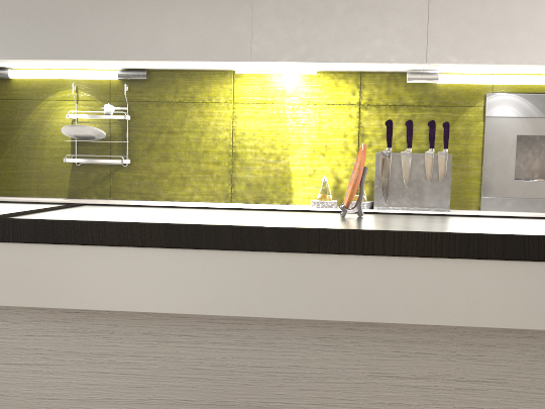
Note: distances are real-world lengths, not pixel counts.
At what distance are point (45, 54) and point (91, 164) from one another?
0.54 meters

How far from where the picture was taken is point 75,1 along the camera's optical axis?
11.3 feet

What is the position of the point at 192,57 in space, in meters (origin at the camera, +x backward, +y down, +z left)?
(-3.40, -0.55, 0.30)

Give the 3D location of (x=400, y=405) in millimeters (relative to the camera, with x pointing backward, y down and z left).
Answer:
(-2090, 474, -301)

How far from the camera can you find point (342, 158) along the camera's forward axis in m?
3.68

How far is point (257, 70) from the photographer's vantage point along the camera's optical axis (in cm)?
369

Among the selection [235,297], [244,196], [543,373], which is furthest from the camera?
[244,196]

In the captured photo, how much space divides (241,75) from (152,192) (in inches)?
24.1

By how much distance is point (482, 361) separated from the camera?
2064 mm

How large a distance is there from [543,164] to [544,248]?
1.84 metres

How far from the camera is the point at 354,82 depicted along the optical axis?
366cm

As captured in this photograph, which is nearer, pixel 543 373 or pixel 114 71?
pixel 543 373

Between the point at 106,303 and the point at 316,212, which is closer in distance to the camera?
the point at 106,303

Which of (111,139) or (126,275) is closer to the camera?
(126,275)

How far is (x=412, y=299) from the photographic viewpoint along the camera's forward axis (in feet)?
6.14

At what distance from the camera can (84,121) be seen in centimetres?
380

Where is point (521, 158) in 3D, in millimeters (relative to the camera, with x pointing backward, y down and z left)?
(-3592, -183, -989)

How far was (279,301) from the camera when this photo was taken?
190 cm

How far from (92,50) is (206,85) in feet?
1.69

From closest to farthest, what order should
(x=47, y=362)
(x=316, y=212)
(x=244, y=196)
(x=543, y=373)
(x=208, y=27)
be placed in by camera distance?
(x=543, y=373)
(x=47, y=362)
(x=316, y=212)
(x=208, y=27)
(x=244, y=196)

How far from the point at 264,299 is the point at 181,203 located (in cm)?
179

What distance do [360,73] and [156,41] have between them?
83 centimetres

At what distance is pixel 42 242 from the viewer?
1951 millimetres
